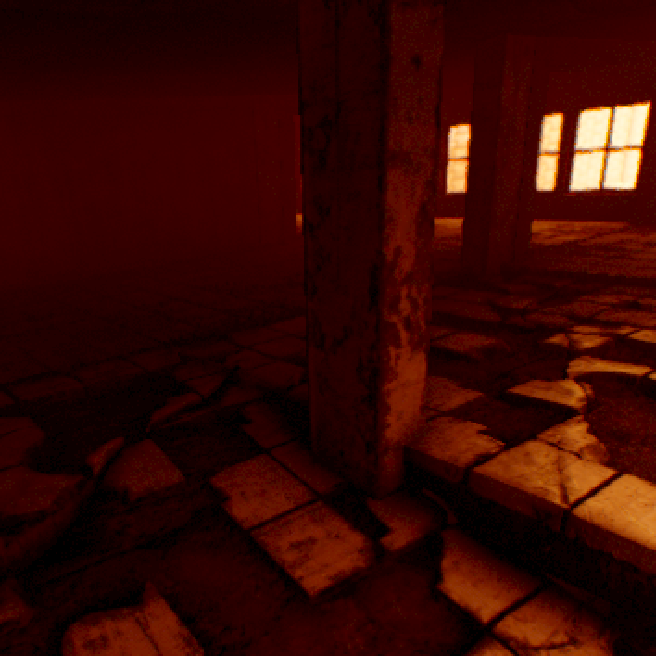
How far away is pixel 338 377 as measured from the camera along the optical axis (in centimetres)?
352

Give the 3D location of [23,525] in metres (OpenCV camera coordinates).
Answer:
(-1.59, 1.03, 2.77)

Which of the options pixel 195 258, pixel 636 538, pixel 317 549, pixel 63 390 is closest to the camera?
pixel 636 538

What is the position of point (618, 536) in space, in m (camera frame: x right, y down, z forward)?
(1.22, 0.92, 2.70)

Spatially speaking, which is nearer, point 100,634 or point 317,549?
point 100,634

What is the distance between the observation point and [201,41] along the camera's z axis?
5.99 m

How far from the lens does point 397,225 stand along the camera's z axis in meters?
3.16

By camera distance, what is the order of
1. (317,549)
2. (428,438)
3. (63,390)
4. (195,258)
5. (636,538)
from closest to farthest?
(636,538) → (317,549) → (428,438) → (63,390) → (195,258)

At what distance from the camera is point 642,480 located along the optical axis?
3109 mm

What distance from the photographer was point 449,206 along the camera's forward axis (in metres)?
15.0

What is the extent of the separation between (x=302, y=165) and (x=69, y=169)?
729 cm

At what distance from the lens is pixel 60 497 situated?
298cm

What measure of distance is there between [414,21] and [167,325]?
4.17 metres

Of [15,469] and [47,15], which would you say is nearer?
[15,469]

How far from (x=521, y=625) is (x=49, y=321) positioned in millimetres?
5985

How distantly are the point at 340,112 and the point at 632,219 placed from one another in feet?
33.1

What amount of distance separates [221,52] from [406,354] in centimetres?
476

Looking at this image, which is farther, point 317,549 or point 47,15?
point 47,15

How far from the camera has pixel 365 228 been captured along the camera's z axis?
316cm

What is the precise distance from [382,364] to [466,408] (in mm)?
1139

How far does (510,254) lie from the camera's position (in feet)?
29.1

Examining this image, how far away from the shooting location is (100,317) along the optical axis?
22.3ft

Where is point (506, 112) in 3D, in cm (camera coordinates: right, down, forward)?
(206, -254, 820)
